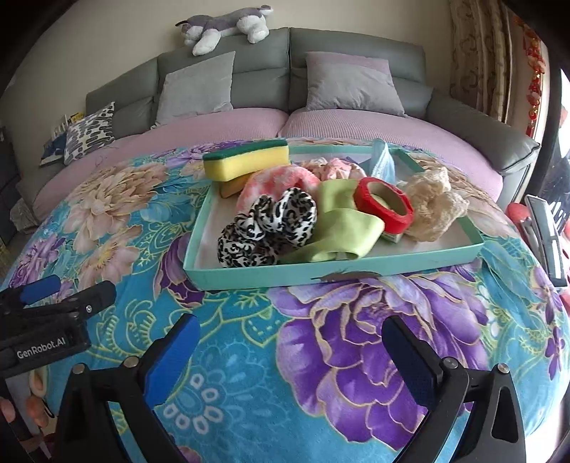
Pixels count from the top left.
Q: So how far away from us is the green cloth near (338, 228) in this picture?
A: 15.0 cm
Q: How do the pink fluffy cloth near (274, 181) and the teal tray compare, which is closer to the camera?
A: The teal tray
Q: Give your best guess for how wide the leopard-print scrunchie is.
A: 4.8 cm
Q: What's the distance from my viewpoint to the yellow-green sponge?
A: 22.2 cm
